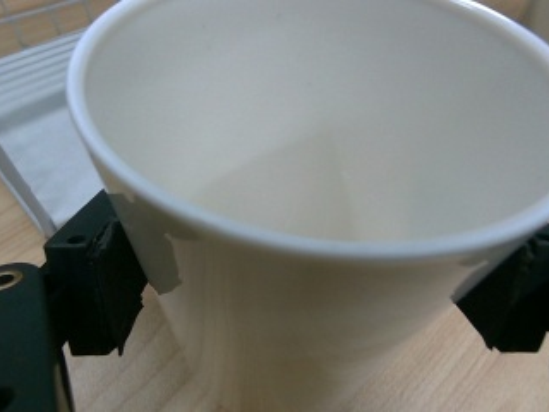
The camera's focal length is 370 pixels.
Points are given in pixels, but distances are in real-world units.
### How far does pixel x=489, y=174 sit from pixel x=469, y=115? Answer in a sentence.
In the real scene, pixel x=469, y=115 and pixel x=489, y=174 are separated by 1.6 centimetres, point to point.

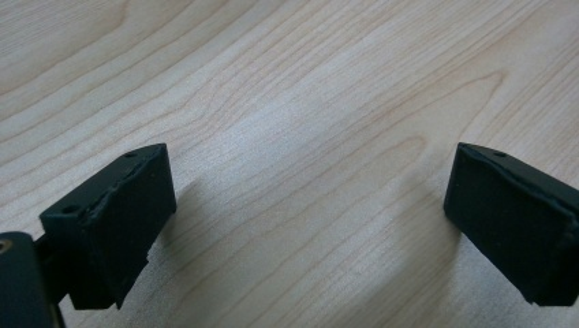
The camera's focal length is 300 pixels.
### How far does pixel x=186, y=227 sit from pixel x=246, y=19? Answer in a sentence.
In the real scene, pixel x=246, y=19 and pixel x=186, y=227 are separated by 9.1 centimetres, point to point.

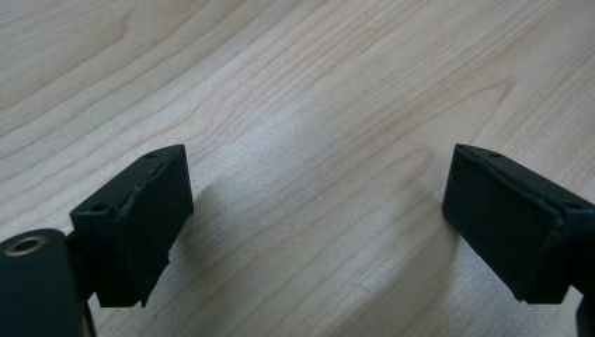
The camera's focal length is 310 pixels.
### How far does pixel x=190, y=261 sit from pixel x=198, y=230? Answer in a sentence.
In the real scene, pixel x=198, y=230 and pixel x=190, y=261 are separated by 1.0 centimetres, point to point.

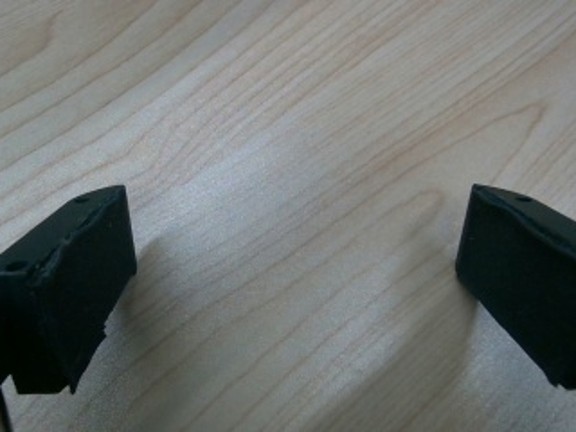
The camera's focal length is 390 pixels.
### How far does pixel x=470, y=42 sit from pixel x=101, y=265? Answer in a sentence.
In the real scene, pixel x=101, y=265 and pixel x=470, y=42 are separated by 13.6 centimetres, point to point.

